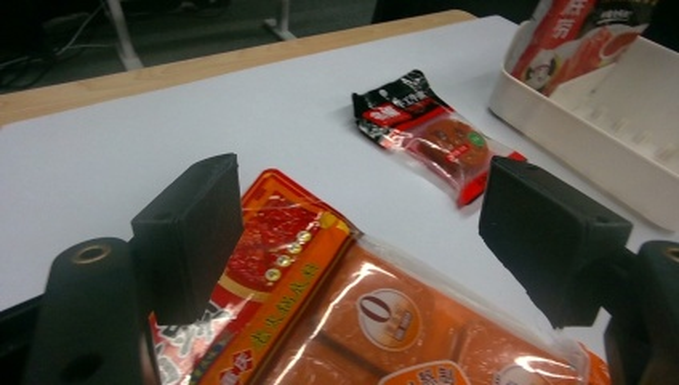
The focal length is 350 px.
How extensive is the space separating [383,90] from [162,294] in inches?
13.00

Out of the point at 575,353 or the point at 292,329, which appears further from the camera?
the point at 575,353

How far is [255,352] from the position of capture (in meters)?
0.18

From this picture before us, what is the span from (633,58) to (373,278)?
39.1 cm

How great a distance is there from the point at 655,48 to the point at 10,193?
0.58 metres

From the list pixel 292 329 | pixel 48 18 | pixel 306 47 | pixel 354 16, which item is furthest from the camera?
pixel 354 16

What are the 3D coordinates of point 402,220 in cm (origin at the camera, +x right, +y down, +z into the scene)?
(4.9, 2.1, 27.0)

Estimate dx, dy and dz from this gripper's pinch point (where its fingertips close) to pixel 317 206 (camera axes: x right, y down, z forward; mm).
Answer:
(-20, 14, 146)

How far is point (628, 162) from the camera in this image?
11.58 inches

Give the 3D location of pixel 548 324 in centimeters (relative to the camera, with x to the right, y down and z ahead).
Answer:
(13.8, 8.7, 22.8)

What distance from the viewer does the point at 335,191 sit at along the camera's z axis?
279 millimetres

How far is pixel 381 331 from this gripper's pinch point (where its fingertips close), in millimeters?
115

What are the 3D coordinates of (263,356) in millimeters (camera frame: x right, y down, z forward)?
(-38, 83, 175)

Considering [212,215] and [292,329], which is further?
[292,329]

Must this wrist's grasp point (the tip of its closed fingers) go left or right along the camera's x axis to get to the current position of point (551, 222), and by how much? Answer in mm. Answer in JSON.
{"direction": "right", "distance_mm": 45}

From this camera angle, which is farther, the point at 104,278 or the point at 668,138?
the point at 668,138

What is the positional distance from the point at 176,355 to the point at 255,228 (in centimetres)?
8.7

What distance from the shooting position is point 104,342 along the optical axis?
49 mm

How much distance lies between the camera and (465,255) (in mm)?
255

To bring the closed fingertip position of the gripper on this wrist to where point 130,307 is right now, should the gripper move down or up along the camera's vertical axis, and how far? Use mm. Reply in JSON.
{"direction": "down", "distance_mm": 23}

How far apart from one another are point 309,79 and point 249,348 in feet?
0.97

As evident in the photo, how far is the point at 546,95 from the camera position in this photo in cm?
35.7

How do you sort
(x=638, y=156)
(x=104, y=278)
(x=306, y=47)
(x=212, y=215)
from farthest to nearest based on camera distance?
(x=306, y=47) → (x=638, y=156) → (x=212, y=215) → (x=104, y=278)

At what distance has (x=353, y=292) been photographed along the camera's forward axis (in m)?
0.20

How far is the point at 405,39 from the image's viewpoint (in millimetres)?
501

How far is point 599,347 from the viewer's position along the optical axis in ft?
0.73

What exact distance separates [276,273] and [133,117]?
0.20 m
